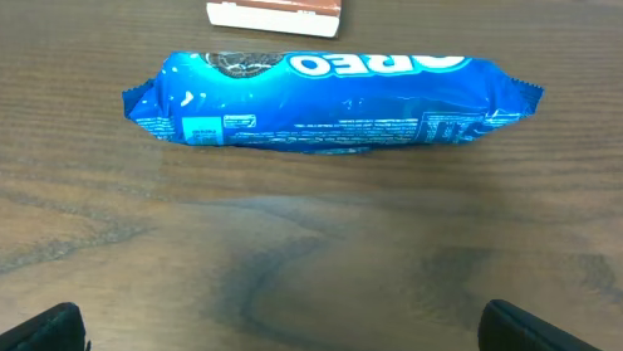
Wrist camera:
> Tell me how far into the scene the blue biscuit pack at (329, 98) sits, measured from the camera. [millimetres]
175
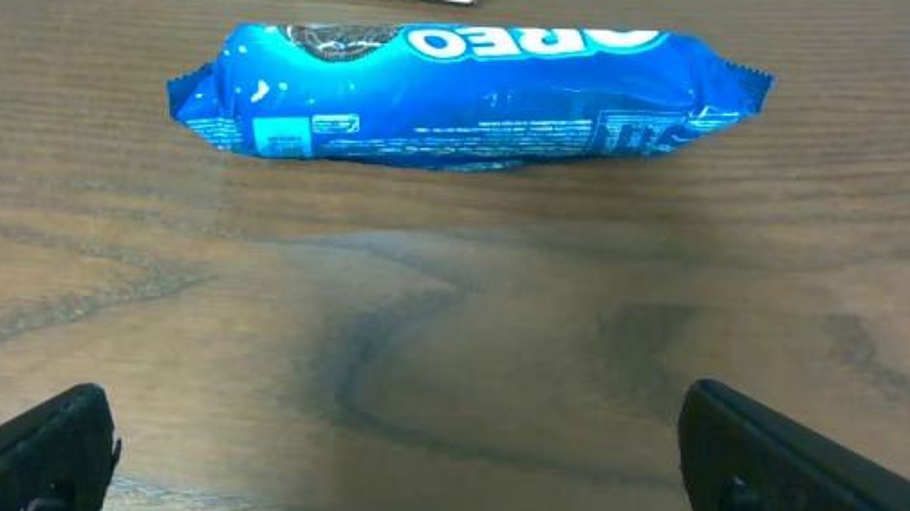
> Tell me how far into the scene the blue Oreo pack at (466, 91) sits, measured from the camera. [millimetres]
175
